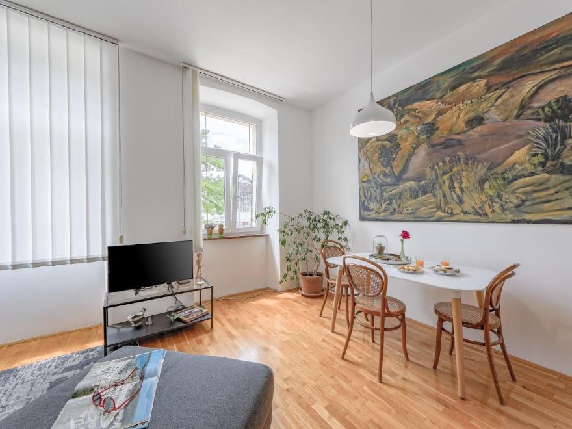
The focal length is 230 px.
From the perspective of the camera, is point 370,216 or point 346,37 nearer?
point 346,37

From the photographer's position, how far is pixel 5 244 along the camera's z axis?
2016 mm

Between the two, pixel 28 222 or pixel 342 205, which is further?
pixel 342 205

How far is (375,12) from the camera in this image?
2.04m

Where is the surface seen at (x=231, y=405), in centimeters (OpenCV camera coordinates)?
(-23, 80, 98)

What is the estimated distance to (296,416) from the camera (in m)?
1.42

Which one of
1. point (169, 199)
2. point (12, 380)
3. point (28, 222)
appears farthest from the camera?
point (169, 199)

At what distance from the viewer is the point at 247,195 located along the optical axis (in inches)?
151

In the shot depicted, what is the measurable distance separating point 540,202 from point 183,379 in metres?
2.69

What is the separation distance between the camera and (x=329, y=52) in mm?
2557

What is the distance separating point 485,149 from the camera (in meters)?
2.03

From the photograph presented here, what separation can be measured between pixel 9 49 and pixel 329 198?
3642 millimetres

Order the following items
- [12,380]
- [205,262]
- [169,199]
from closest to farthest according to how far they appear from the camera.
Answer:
[12,380] → [169,199] → [205,262]

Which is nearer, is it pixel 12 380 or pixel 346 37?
pixel 12 380

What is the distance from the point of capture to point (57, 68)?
2.22m

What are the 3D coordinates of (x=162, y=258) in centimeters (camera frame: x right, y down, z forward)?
(-125, 45, 239)

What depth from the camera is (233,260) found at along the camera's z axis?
3521 millimetres

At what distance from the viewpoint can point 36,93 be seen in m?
2.13

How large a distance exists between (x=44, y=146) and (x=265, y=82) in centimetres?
244

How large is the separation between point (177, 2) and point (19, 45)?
56.4 inches

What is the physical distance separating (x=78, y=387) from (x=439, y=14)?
3568 mm

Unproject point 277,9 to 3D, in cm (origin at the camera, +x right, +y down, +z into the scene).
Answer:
(-7, -177, 201)

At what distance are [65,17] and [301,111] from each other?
286cm
